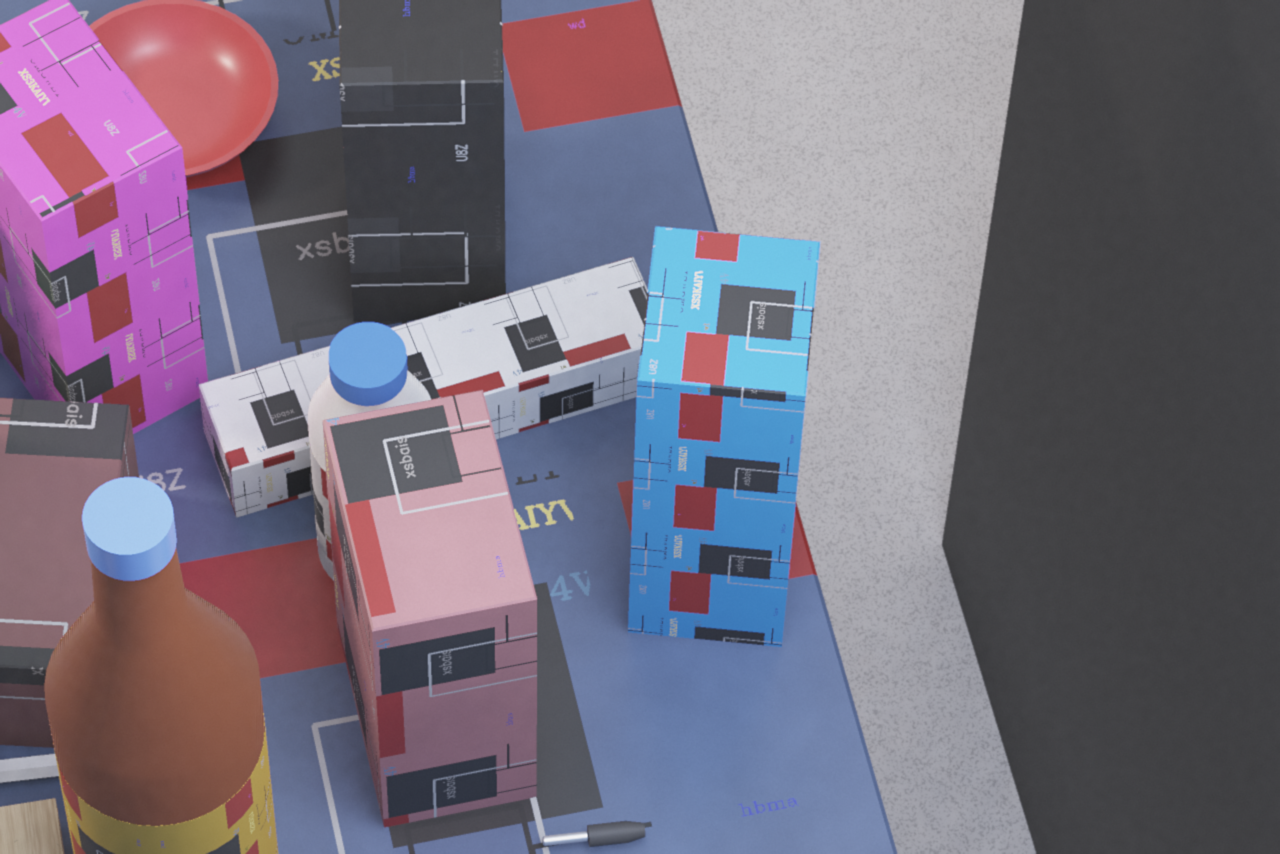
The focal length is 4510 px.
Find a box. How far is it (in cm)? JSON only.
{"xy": [719, 434], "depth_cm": 169.1}
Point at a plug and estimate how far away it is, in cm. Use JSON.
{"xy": [601, 834], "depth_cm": 176.7}
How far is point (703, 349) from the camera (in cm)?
167.2
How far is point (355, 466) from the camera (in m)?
1.679
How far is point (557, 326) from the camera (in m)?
1.858
